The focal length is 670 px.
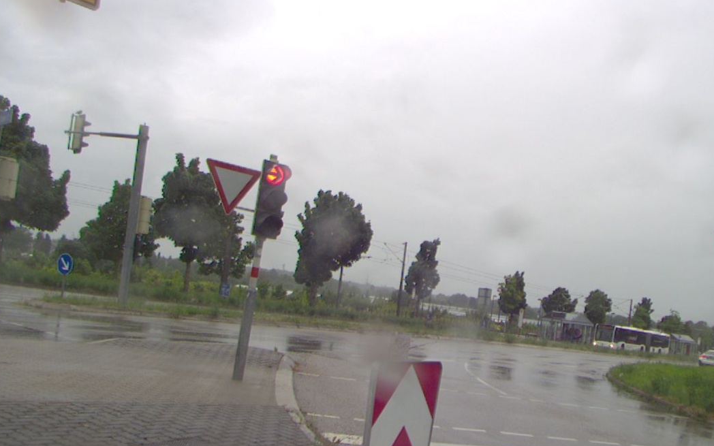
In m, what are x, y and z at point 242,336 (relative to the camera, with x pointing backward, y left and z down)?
(-19.24, 3.20, 3.09)

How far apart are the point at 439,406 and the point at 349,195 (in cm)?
4189

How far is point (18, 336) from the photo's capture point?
1284cm

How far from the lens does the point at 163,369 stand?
415 inches

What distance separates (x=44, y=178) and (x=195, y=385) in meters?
35.5

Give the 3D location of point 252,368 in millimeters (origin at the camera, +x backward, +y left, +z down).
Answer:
(-12191, 1857, 2534)

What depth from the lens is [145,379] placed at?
9456 millimetres

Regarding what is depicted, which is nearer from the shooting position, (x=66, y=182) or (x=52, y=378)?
(x=52, y=378)

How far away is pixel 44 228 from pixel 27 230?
0.86 m

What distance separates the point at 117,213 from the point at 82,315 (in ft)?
134

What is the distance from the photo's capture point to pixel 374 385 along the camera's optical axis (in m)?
12.4

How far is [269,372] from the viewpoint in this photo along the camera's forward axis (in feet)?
39.6

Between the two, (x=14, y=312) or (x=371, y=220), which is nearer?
(x=14, y=312)

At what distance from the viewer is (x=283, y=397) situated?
9.50m

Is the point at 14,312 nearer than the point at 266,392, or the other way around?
the point at 266,392

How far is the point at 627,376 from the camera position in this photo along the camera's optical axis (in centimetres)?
2075

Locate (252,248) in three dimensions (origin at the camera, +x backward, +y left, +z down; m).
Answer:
(-64.08, 9.54, 2.37)

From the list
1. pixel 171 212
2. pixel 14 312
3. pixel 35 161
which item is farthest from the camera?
pixel 171 212

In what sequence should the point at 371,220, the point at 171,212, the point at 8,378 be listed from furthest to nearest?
the point at 371,220
the point at 171,212
the point at 8,378

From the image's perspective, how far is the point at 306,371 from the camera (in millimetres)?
13185

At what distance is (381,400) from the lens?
1061cm

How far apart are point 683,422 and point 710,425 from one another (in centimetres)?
65

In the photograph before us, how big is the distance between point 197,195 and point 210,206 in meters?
1.01
